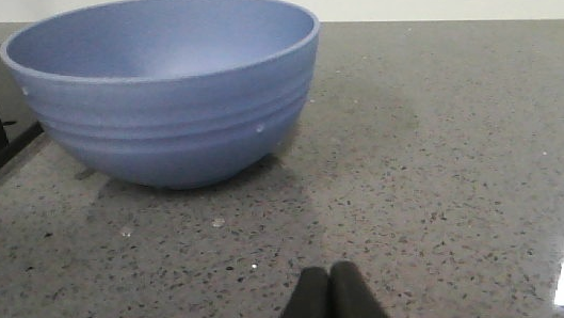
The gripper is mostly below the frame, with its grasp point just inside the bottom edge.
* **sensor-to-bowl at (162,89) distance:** 20 centimetres.
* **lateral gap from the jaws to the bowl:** Left by 6 centimetres.
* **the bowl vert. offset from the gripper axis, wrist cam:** Up by 3 centimetres.
